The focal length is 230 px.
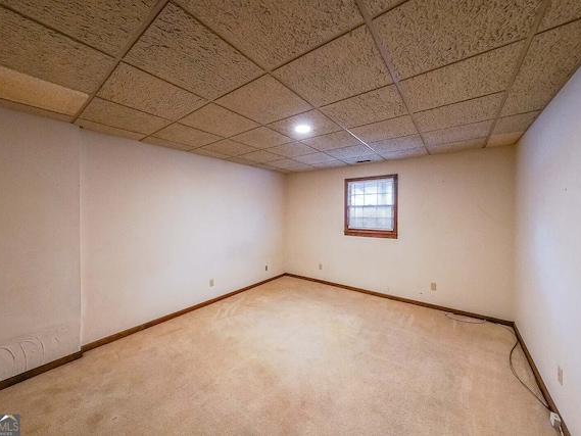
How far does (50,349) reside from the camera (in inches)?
82.8

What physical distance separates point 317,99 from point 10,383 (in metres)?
3.45

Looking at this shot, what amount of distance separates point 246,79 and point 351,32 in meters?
0.69

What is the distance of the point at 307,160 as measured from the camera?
12.8 ft

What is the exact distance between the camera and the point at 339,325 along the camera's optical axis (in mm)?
3060

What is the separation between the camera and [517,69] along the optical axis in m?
1.45

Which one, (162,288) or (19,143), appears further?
(162,288)

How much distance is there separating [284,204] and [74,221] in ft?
12.1

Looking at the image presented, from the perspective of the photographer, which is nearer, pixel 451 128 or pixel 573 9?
pixel 573 9

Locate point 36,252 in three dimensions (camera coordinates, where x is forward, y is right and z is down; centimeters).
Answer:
(203, -233, 32)

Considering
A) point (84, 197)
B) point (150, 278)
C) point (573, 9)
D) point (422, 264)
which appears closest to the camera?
point (573, 9)

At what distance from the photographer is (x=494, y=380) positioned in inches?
82.8

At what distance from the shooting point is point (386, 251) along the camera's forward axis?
4041 millimetres

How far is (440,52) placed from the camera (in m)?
1.28

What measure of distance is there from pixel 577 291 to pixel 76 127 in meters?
4.19

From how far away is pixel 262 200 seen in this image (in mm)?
4730

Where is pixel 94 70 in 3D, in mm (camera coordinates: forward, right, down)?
(1379, -1209, -903)

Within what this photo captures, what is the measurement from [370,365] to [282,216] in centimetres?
348

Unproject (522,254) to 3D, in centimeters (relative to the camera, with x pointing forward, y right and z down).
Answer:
(271, 258, 41)

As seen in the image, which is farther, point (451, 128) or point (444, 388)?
point (451, 128)

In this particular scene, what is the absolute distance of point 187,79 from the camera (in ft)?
4.86

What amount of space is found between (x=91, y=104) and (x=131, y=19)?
3.98 feet

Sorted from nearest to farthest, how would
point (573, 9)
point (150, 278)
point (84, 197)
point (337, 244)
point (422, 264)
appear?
point (573, 9), point (84, 197), point (150, 278), point (422, 264), point (337, 244)
